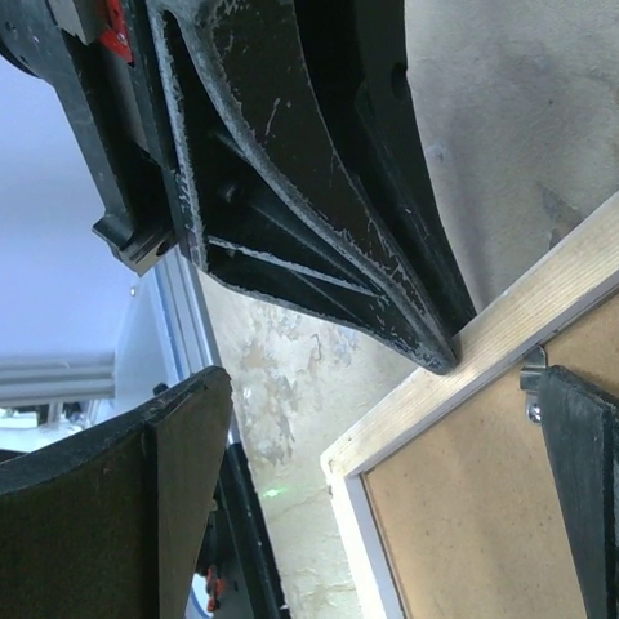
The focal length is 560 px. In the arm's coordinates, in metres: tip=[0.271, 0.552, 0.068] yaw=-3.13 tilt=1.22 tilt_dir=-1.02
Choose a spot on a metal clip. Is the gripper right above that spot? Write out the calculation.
Metal clip: pixel (534, 368)
Where the gripper would land: (489, 371)
Error right in the picture: about 0.019 m
Error up in the picture: about 0.002 m
Picture right, in the arm's axes = (cos(yaw), sin(yaw)) = (cos(-3.13), sin(-3.13)) = (-1.000, -0.012)
Picture up, in the arm's axes = (-sin(yaw), cos(yaw)) = (0.012, -1.000)
Move = error right * picture right + error up * picture up = 0.019 * (-1.000, -0.012) + 0.002 * (0.012, -1.000) = (-0.019, -0.002) m
New position = tip + move = (0.271, 0.552) + (-0.019, -0.002) = (0.252, 0.550) m
Distance to move = sqrt((-0.019)^2 + (-0.002)^2) = 0.019 m
Lined up (within 0.02 m)? 0.019 < 0.02, so yes
